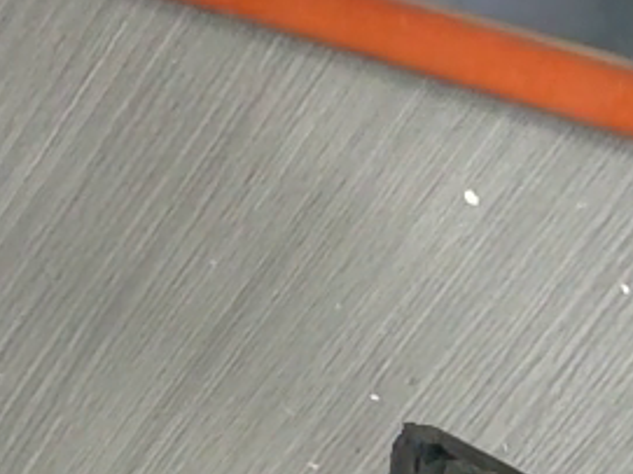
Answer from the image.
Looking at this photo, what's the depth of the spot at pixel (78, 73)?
0.387 metres
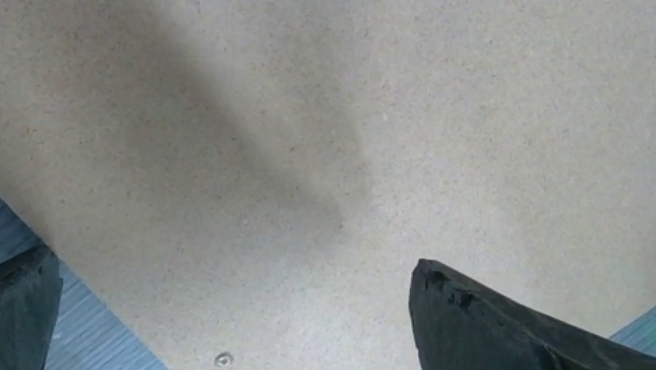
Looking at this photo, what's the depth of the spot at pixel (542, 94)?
0.182 metres
